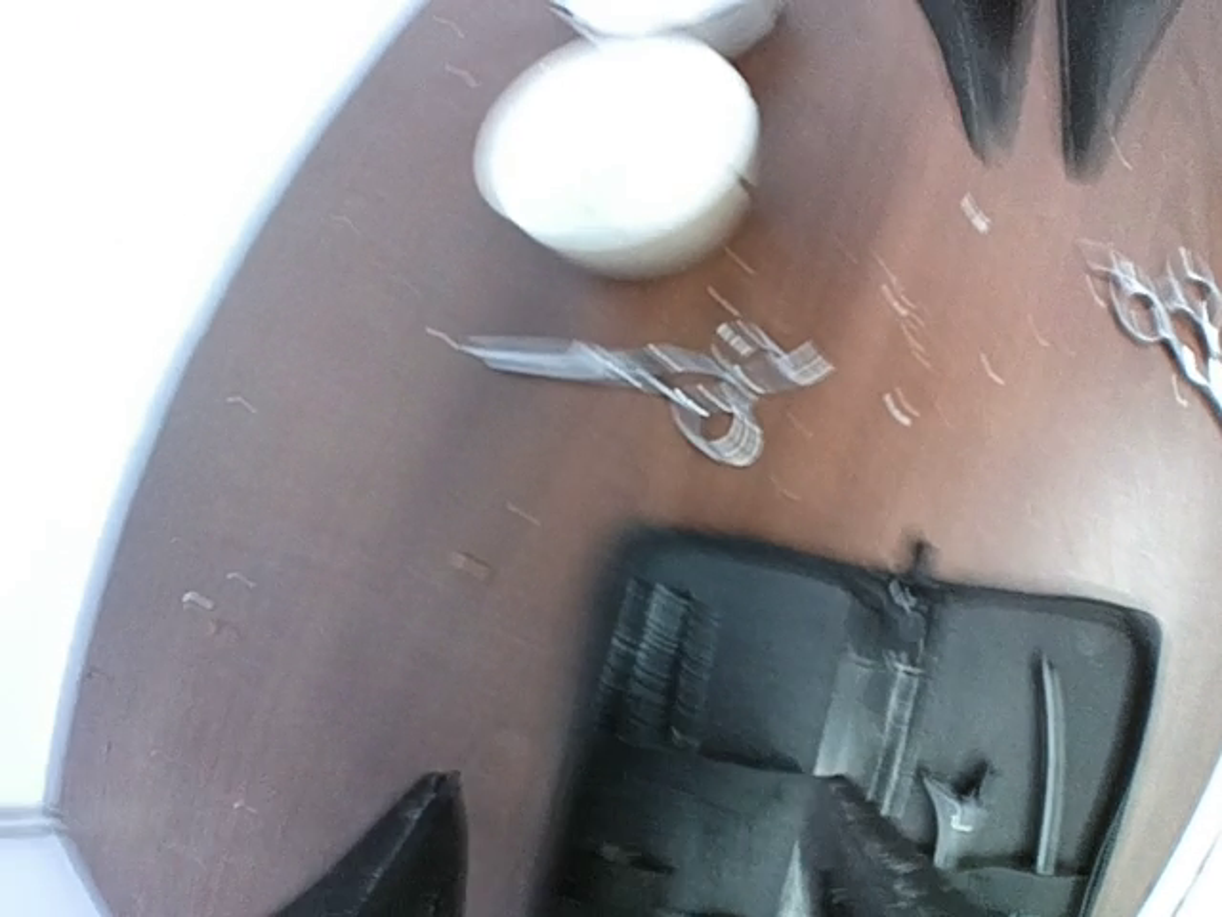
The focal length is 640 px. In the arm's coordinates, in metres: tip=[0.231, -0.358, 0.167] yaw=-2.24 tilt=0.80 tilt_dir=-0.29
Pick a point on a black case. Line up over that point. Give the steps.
Black case: at (774, 702)
Where the gripper would land: (770, 733)
Error right in the image ≈ 0.001 m
Error up in the image ≈ 0.011 m
Image right, in the arm's axes = (cos(yaw), sin(yaw)) = (cos(-2.24), sin(-2.24)) = (-0.620, -0.784)
Image up, in the arm's axes = (-sin(yaw), cos(yaw)) = (0.784, -0.620)
Move = error right * image right + error up * image up = 0.001 * (-0.620, -0.784) + 0.011 * (0.784, -0.620) = (0.008, -0.008) m
Target = tip + move = (0.231, -0.358) + (0.008, -0.008) = (0.239, -0.366) m
Distance to move = sqrt(0.008^2 + (-0.008)^2) = 0.011 m
Lined up already (within 0.02 m)? 0.011 < 0.02, so yes
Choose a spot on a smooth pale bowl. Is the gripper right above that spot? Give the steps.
Smooth pale bowl: at (617, 151)
Where the gripper would land: (770, 733)
Error right in the image ≈ -0.049 m
Error up in the image ≈ 0.256 m
Image right, in the arm's axes = (cos(yaw), sin(yaw)) = (cos(-2.24), sin(-2.24)) = (-0.620, -0.784)
Image up, in the arm's axes = (-sin(yaw), cos(yaw)) = (0.784, -0.620)
Move = error right * image right + error up * image up = -0.049 * (-0.620, -0.784) + 0.256 * (0.784, -0.620) = (0.231, -0.120) m
Target = tip + move = (0.231, -0.358) + (0.231, -0.120) = (0.462, -0.478) m
Distance to move = sqrt(0.231^2 + (-0.120)^2) = 0.260 m
Lined up (within 0.02 m)? 0.260 >= 0.02, so no
